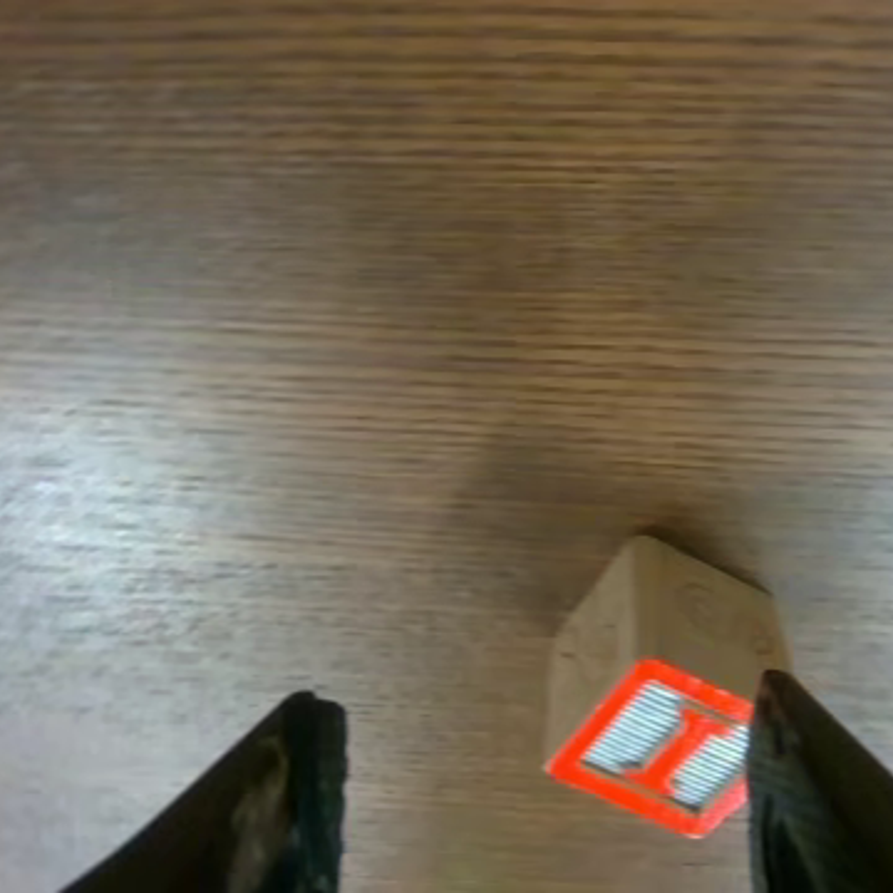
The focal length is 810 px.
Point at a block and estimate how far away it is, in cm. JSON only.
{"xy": [668, 643], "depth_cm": 11.9}
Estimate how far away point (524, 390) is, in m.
0.127
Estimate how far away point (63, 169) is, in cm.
11.7
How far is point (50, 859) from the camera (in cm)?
20.5
